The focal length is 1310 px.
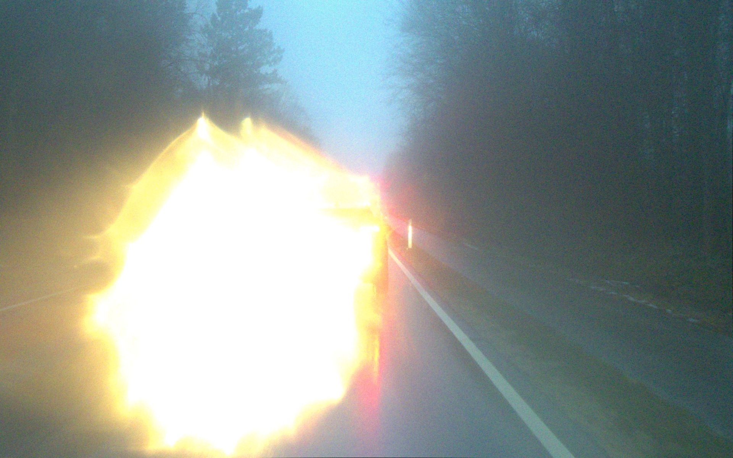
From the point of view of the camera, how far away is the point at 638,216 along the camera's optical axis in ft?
133

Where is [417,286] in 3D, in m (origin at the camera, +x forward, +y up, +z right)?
(20.92, -0.99, 0.85)

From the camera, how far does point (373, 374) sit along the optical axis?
829 inches

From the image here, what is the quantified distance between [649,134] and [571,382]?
93.7 feet

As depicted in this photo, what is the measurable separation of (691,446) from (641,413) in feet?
3.84

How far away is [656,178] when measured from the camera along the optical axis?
41.4 meters

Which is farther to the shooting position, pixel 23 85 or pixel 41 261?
pixel 23 85

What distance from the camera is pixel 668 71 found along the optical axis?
147 feet

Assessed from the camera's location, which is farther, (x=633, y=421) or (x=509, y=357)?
(x=509, y=357)

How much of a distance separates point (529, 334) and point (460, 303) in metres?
5.82

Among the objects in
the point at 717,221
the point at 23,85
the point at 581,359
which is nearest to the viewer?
the point at 581,359

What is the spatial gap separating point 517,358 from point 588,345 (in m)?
1.99

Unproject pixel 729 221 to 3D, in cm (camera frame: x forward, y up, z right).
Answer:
(4020, 8, 1123)

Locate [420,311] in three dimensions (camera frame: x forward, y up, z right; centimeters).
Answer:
(2099, -139, 90)

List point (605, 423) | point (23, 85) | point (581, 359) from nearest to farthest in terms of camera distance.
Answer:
point (605, 423) → point (581, 359) → point (23, 85)

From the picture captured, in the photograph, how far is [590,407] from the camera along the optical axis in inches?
403

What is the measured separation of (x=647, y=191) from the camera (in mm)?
40897

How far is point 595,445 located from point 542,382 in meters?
3.83

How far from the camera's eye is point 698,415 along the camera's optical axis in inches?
395

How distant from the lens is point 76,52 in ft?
181

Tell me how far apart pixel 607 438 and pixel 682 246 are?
27.1m

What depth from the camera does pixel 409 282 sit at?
2079cm

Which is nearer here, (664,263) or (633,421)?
(633,421)
